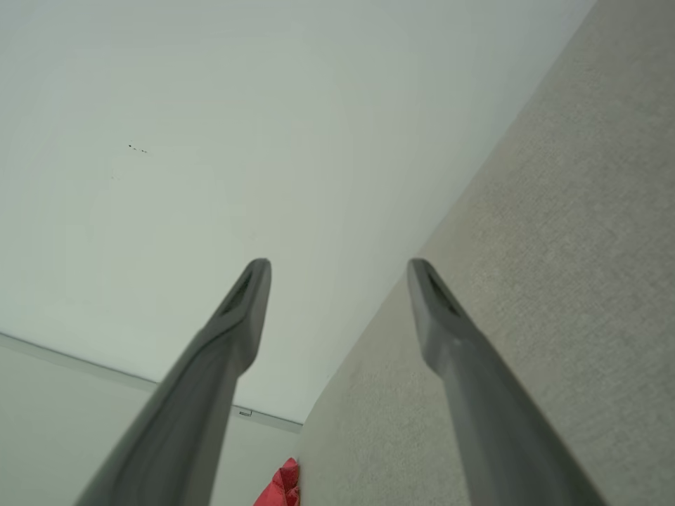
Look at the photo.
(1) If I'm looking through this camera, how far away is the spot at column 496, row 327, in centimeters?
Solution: 26.2 centimeters
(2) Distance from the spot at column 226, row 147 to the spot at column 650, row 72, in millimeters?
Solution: 581 millimeters
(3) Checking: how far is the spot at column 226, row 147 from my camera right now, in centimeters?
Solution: 62.2 centimeters
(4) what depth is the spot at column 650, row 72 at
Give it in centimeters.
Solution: 21.3 centimeters
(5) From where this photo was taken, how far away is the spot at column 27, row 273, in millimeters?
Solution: 868 millimeters
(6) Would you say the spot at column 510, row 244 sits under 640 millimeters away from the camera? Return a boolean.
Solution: true
